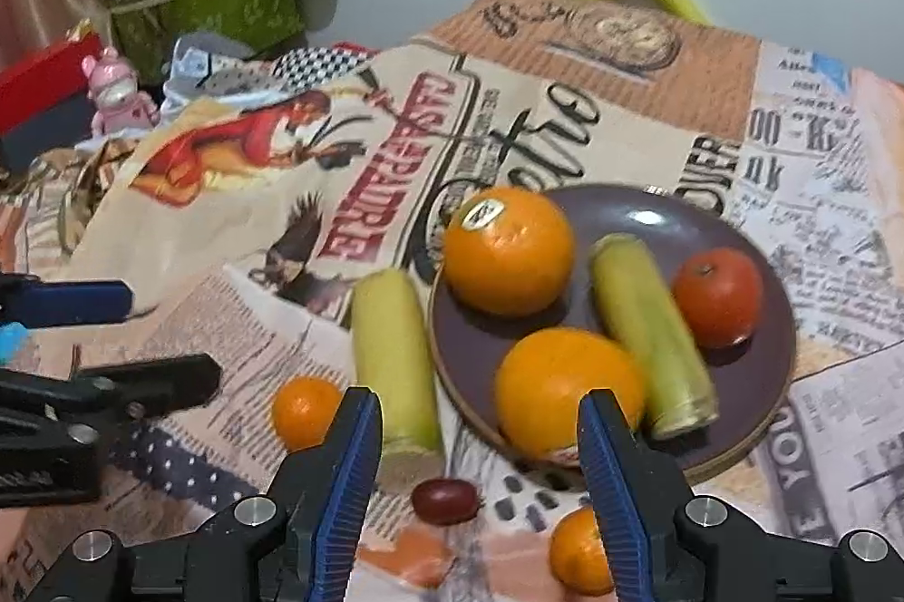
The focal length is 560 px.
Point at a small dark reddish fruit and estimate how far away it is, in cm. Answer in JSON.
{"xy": [443, 501], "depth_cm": 21.3}
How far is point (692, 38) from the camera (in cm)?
56.0
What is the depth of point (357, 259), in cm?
32.1
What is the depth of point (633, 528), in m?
0.07
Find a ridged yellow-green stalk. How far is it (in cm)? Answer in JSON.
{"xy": [639, 313], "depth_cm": 24.8}
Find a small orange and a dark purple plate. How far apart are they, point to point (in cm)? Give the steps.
Small orange: at (509, 247), depth: about 26.2 cm
Dark purple plate: at (469, 342), depth: about 27.8 cm
Difference across the image: about 5.0 cm
Depth difference = 27.8 - 26.2 = 1.6 cm
Distance = sqrt(difference across the image^2 + depth difference^2) = sqrt(5.0^2 + 1.6^2) = 5.2 cm
